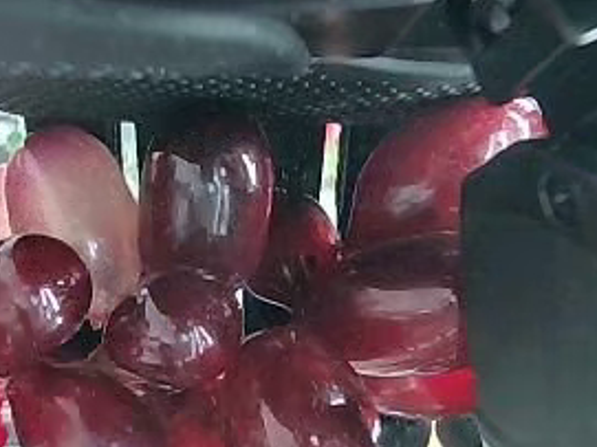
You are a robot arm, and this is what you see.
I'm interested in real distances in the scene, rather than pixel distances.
Can you estimate how far the spot at (14, 329) is from the spot at (84, 53)?

Somewhere around 3.6 cm.

How far is the spot at (406, 97) from me, looking through this camera?

9.3 cm, roughly.

How long would a straight line from the spot at (406, 97) to the spot at (492, 304) be?

Roughly 3.2 cm in a straight line.

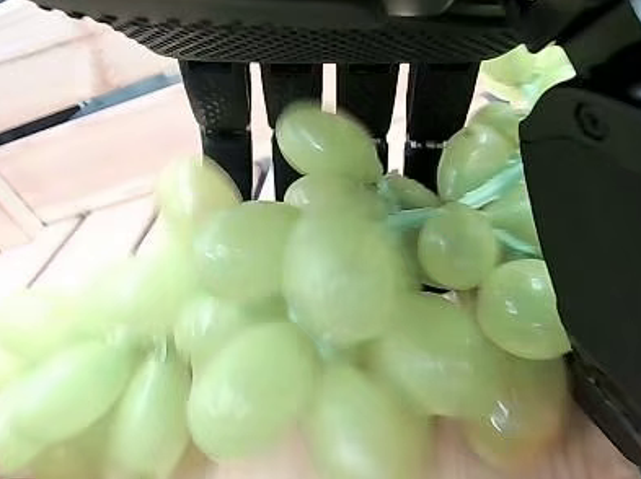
Can you estimate how far the spot at (196, 422) is from the spot at (299, 246)?

Somewhere around 4.4 cm.

How far is the spot at (95, 142) from me, looking through this camera?

31.9 cm, roughly.

How long would a straight line from the spot at (198, 416) to the spot at (75, 334) be?

Roughly 5.6 cm in a straight line.

